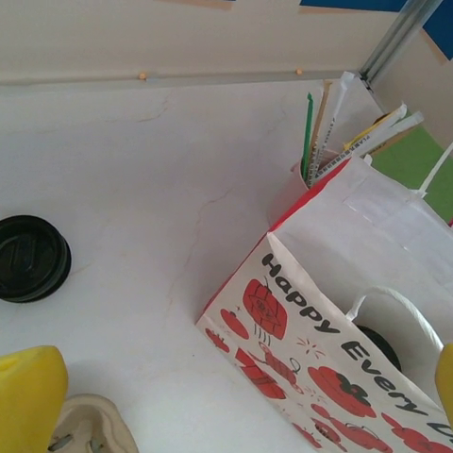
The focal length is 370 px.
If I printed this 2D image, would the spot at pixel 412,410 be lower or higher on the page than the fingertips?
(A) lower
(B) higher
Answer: A
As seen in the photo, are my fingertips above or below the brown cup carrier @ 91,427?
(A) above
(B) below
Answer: A
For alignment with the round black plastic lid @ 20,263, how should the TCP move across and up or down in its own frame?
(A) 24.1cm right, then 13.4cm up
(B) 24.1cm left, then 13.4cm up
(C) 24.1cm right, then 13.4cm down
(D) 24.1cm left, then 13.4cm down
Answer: D
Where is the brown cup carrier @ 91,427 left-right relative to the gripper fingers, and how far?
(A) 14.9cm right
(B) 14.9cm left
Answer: B
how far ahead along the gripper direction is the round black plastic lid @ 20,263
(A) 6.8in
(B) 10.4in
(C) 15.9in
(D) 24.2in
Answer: B
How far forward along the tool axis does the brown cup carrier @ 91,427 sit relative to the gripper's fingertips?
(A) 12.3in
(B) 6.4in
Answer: B
